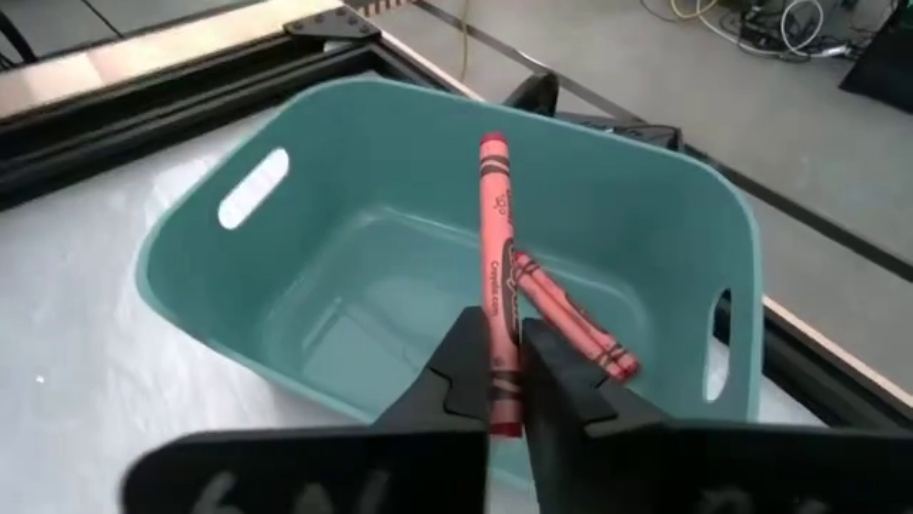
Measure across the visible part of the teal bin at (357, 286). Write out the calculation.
Real span ≈ 21.3 cm
Edge pixels: (141, 249), (759, 249)
Span in the image = 759 - 141 = 618 px
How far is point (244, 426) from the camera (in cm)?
20.2
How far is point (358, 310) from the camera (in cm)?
23.3
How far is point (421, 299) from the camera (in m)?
0.238
